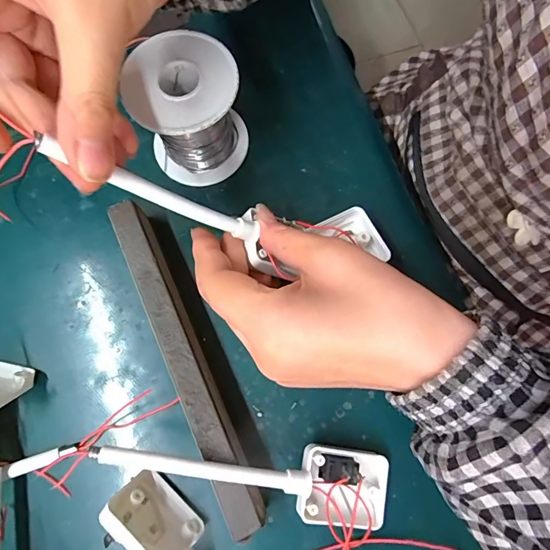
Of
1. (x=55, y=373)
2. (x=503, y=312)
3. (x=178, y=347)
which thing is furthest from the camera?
(x=503, y=312)

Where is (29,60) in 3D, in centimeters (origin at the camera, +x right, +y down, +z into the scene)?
(-9.9, -8.7, 16.1)

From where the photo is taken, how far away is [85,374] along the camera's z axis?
0.821 ft

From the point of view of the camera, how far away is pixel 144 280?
0.761 feet

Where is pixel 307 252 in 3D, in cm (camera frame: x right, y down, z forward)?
(1.6, -1.1, 19.1)

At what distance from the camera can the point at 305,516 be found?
8.10 inches

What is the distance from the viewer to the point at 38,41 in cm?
16.5

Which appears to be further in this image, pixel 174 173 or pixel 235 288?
pixel 174 173

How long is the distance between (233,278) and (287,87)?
19.1 cm

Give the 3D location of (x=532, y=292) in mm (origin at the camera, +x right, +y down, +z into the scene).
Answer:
(191, 13, 296)

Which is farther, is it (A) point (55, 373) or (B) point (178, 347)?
(A) point (55, 373)

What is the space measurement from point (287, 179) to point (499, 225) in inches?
6.40

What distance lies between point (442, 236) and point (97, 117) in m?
0.264

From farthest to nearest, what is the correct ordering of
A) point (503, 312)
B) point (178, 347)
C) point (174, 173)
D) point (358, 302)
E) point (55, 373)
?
point (503, 312) → point (174, 173) → point (55, 373) → point (178, 347) → point (358, 302)

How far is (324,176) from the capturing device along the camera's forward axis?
0.276 metres

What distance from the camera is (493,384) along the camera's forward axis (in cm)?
16.2

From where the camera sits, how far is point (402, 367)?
0.172 metres

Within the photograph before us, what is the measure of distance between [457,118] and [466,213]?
0.073 metres

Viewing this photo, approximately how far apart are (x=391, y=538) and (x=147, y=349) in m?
0.177

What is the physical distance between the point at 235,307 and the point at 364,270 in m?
0.059

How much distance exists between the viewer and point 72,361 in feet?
0.828

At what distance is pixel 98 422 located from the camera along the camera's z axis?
0.790 feet

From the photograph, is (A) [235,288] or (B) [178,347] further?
(B) [178,347]
